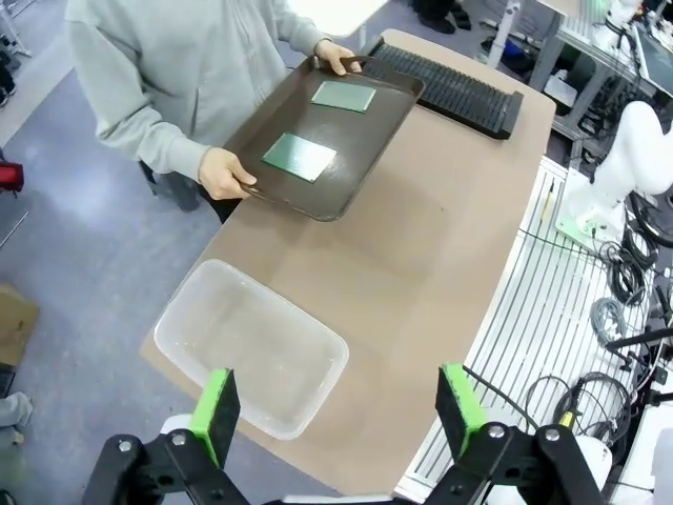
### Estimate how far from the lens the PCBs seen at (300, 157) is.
roughly 67.7 centimeters

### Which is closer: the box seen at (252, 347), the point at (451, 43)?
the box seen at (252, 347)

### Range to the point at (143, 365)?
roughly 155.0 centimeters

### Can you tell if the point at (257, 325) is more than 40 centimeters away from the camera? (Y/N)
Y

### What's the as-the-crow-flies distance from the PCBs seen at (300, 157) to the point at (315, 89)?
roughly 19.6 centimeters

